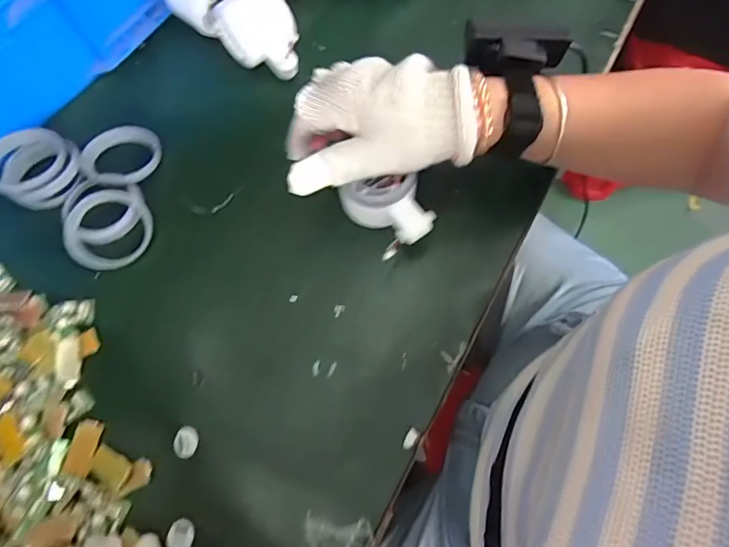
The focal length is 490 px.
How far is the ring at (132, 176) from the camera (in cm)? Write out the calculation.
Endpoints: (79, 156), (162, 156)
Physical size ≈ 6.9 cm
Size in the image = 162 − 79 = 83 px
Distance from the camera = focal length × physical size ÷ size in the image = 490 × 6.9 ÷ 83 = 40.7 cm
